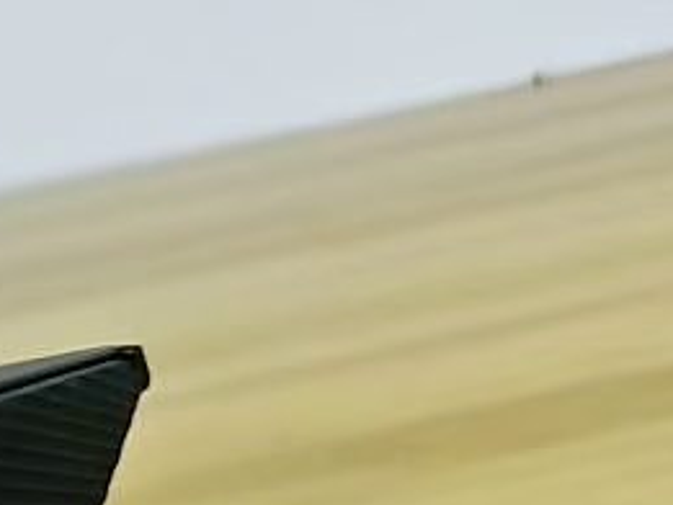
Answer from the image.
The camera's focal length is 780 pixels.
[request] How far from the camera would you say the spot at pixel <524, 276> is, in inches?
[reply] Approx. 14.2 in.
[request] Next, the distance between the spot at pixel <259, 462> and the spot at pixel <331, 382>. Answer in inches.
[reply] Approx. 1.9 in.
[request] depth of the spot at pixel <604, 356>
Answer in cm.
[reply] Approx. 28.2 cm.
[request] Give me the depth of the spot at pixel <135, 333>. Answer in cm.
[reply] Approx. 42.4 cm.
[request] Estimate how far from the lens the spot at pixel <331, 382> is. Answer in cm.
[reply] Approx. 32.2 cm.
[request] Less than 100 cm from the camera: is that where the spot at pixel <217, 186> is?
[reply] Yes.
